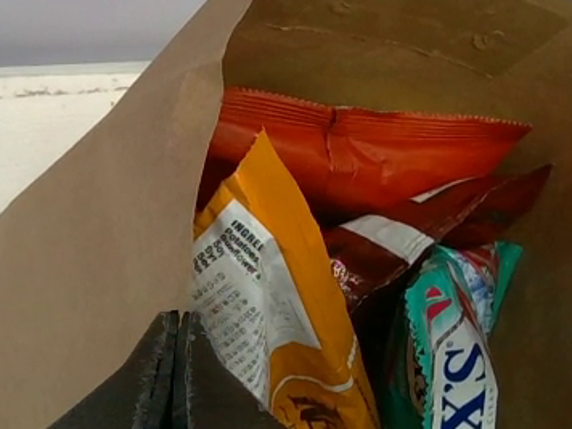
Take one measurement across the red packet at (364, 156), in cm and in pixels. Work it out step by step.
Physical size ~ 4.5 cm
Edge pixels: (357, 216), (370, 110)
Size in pixels = sqrt((370 - 357)**2 + (216 - 110)**2) = 107 px
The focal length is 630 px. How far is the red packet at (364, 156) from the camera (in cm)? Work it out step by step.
Distance = focal length * physical size / size in pixels = 630 * 4.5 / 107 = 26.5 cm
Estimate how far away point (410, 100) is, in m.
0.29
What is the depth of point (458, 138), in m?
0.28
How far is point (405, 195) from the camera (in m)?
0.27
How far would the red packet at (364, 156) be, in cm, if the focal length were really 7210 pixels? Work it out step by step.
Distance = focal length * physical size / size in pixels = 7210 * 4.5 / 107 = 303.2 cm
